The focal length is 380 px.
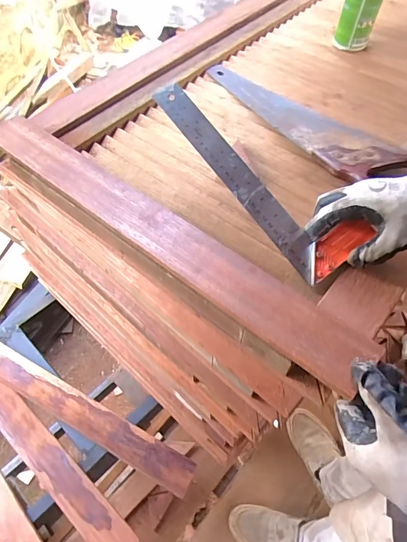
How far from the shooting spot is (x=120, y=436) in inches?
28.82

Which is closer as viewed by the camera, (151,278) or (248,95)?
(151,278)

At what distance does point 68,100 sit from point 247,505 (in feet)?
3.316

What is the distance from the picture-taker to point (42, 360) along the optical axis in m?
0.842

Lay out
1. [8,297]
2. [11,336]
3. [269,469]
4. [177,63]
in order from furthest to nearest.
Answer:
[8,297]
[269,469]
[11,336]
[177,63]

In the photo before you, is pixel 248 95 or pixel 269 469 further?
pixel 269 469

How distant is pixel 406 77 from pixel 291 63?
0.678ft

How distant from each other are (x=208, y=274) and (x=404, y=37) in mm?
734

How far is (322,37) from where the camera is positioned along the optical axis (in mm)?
806

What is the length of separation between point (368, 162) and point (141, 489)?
3.152 ft

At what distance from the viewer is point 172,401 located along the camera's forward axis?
2.115 feet

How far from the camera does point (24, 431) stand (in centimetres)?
73.3

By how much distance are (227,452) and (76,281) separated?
1.212 feet

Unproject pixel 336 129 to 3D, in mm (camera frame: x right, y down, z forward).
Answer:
(203, -218, 598)

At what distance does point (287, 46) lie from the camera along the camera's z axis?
0.777 meters

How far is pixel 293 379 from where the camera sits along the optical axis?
0.416 meters

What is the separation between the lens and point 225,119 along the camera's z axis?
63.6 cm

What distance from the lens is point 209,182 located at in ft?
1.809

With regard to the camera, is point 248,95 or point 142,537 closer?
point 248,95

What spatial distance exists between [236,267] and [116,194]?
18.7 centimetres

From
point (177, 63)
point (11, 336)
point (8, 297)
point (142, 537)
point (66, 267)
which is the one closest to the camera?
point (66, 267)

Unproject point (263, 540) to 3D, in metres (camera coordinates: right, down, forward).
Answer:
(0.145, 0.659, 0.933)

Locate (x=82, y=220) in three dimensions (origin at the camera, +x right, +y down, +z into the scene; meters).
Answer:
(-0.169, -0.070, 0.523)
